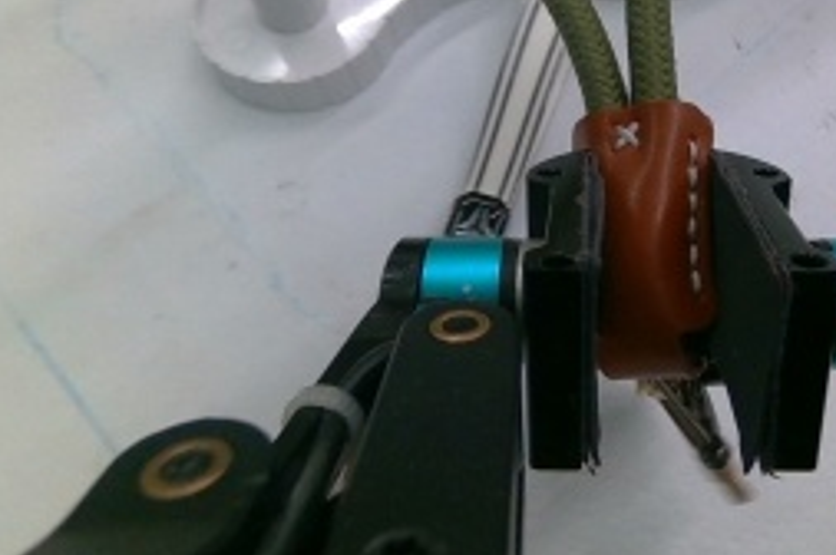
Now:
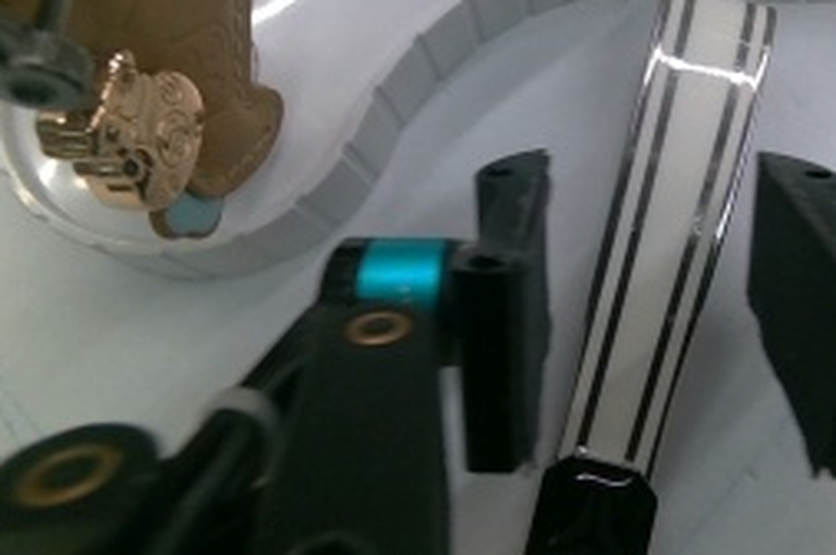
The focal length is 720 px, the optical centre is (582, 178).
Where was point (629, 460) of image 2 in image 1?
[499, 197]
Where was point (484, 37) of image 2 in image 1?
[444, 6]
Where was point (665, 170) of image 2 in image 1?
[525, 57]
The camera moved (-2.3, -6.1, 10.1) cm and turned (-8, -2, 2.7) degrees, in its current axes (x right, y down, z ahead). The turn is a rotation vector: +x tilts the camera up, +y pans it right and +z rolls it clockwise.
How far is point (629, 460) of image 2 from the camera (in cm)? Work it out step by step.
Same point in image 1: (499, 197)
Lens distortion: small
Without the rotation = (499, 197) rotated by (8, 2, -2.7) degrees = (523, 100)
Shift in y = 100 - 460 = -360 px
Pixels from centre = 100 - 178 = -78 px
Depth = (focal length × move down - pixels from centre × move ahead) / shift = (720 × (-6.1) - (-78) × 10.1) / (-360) = (-4392 - (-787.8)) / (-360) = -3604.2 / (-360) = 10.0 cm
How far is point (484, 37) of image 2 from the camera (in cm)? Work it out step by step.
Same point in image 1: (444, 6)
Lens distortion: small
Without the rotation = (444, 6) rotated by (8, 2, -2.7) degrees = (454, -97)
Shift in y = -97 - 37 = -134 px
Pixels from centre = -97 - 178 = -275 px
Depth = (focal length × move down - pixels from centre × move ahead) / shift = (720 × (-6.1) - (-275) × 10.1) / (-134) = (-4392 - (-2777.5)) / (-134) = -1614.5 / (-134) = 12.0 cm
